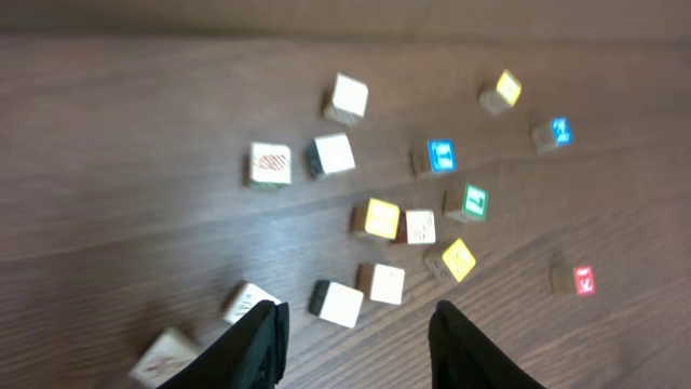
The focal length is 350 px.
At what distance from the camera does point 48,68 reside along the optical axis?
26.1 cm

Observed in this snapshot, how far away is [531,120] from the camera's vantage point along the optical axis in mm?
454

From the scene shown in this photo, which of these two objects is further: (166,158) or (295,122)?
(295,122)

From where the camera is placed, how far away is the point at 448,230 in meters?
0.37

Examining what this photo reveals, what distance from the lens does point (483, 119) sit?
0.42 meters

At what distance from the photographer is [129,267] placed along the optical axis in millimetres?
259

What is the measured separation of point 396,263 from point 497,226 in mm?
139

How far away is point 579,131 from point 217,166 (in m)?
0.48

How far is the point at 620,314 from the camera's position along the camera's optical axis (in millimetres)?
454

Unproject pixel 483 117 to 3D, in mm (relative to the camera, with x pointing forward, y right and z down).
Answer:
(422, 164, -94)

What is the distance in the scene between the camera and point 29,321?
0.762 feet

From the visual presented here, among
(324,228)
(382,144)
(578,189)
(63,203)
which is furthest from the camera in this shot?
(578,189)

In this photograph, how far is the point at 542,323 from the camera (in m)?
0.40

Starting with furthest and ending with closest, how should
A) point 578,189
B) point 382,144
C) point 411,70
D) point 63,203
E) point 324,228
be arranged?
point 578,189, point 411,70, point 382,144, point 324,228, point 63,203

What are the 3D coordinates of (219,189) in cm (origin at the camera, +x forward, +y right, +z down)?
(29.3, -10.6, -0.5)

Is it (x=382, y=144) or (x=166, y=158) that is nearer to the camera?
(x=166, y=158)

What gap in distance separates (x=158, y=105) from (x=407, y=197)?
0.24 m

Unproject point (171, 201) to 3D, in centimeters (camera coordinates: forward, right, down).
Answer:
(27.7, -13.9, 0.5)

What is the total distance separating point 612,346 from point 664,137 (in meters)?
0.36

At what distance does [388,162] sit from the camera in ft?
1.18

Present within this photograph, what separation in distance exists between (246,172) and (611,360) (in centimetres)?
49.2

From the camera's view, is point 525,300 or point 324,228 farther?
point 525,300

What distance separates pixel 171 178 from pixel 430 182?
0.817ft
